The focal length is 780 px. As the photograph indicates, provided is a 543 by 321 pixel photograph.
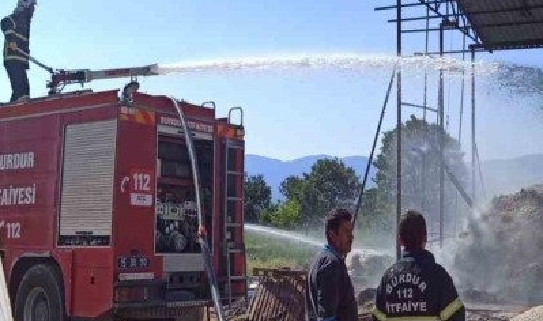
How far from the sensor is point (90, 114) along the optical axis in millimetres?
8626

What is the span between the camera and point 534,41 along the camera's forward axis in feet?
57.4

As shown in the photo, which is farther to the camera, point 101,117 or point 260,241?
point 260,241

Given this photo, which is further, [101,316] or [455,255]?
[455,255]

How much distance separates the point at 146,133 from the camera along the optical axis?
8540 millimetres

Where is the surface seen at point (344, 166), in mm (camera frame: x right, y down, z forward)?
(3964, 331, 41970)

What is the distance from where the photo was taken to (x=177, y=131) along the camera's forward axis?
29.1 feet

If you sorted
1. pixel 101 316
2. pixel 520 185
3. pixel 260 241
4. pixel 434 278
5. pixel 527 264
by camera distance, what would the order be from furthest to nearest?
pixel 260 241 > pixel 520 185 > pixel 527 264 > pixel 101 316 > pixel 434 278

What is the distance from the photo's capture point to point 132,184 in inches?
330

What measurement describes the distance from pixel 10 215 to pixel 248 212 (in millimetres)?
33147

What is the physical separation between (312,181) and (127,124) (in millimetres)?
32895

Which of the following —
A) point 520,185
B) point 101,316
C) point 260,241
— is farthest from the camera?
point 260,241

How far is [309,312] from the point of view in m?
4.86

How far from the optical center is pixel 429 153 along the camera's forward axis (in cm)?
1732

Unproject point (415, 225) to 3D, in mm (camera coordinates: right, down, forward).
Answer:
(828, 372, 4437)

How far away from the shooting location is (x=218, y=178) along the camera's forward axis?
934cm

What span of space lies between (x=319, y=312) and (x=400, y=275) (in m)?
0.59

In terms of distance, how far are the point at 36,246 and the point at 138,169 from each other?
5.08ft

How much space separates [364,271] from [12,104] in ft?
32.2

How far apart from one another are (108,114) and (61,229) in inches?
53.7

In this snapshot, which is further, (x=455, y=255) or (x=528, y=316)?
(x=455, y=255)

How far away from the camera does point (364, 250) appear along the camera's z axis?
18.3 m

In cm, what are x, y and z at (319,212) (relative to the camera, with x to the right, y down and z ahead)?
(243, 266, 3973)
